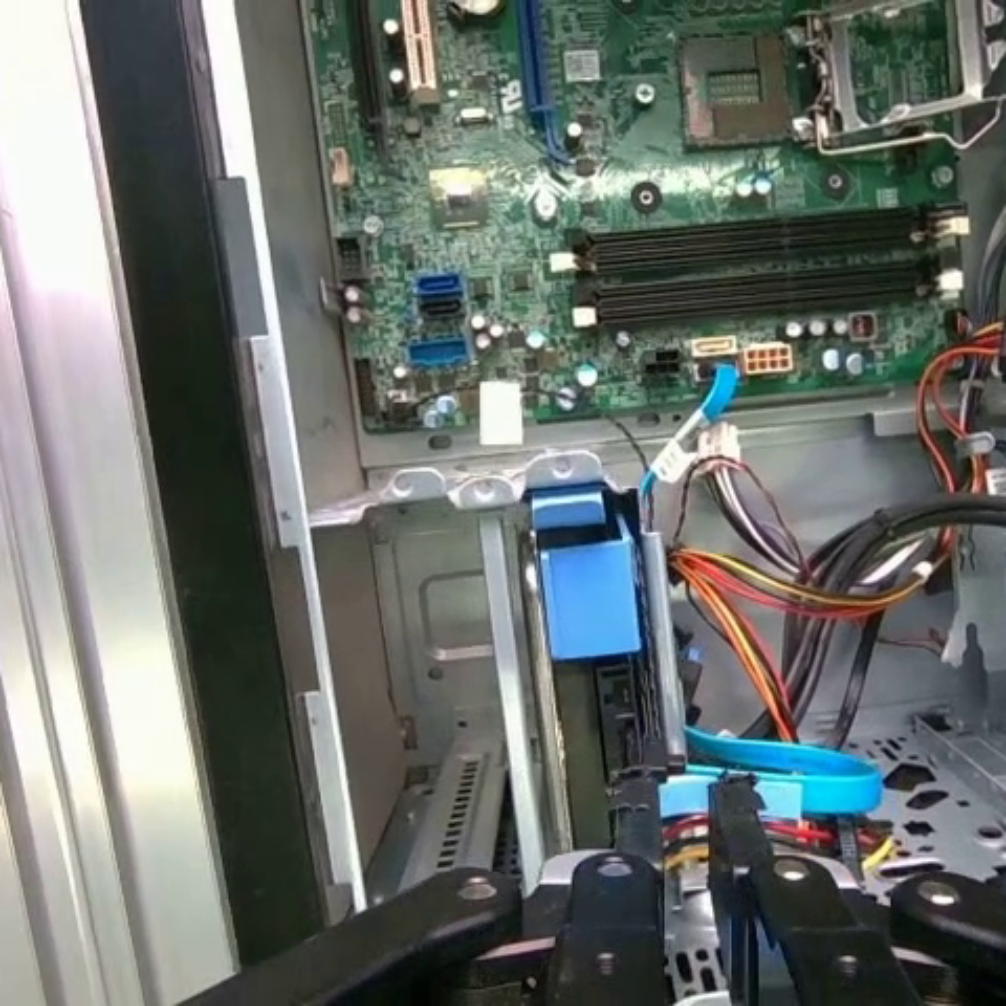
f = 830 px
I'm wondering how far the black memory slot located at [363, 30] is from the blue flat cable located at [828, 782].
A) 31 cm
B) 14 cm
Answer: A)
